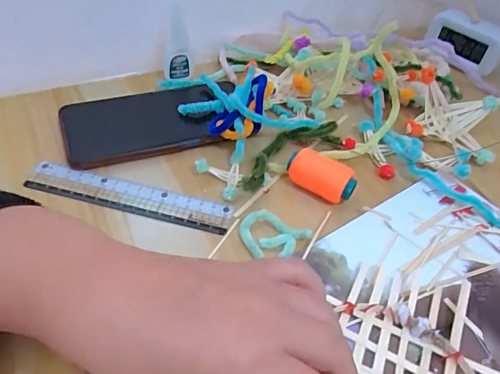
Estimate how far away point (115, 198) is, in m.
0.326
